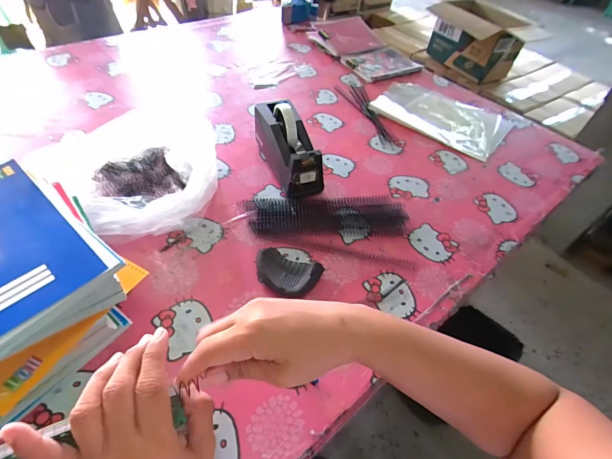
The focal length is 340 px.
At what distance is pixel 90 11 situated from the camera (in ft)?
4.768

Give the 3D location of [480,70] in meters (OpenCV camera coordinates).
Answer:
(0.983, -0.895, 1.897)

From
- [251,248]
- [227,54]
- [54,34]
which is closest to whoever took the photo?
[251,248]

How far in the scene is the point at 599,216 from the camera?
148.5 centimetres

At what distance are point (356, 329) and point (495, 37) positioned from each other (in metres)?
2.068

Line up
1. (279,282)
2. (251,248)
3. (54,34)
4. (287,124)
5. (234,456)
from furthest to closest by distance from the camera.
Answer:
(54,34) > (287,124) > (251,248) > (279,282) > (234,456)

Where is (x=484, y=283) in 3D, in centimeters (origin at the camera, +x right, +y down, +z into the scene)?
(71.9, 21.6, 135.4)

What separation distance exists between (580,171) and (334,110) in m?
0.603

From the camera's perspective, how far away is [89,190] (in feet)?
1.909

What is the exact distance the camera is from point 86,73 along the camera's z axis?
0.888 metres

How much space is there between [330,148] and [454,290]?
0.398 m

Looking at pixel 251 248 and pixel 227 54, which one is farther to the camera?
pixel 227 54

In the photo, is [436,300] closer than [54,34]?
Yes

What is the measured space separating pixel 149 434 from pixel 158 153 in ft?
1.910

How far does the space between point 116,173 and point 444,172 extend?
2.169ft

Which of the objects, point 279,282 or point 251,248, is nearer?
point 279,282

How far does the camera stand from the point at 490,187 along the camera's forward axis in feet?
2.315

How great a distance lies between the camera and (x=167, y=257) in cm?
53.6

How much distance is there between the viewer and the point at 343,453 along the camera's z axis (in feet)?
3.511

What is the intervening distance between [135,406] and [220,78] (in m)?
0.898

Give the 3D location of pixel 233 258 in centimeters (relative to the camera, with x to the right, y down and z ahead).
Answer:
(-11.7, 4.7, 54.4)

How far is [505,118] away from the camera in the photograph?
0.902 meters

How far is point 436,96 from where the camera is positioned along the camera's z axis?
0.948 meters
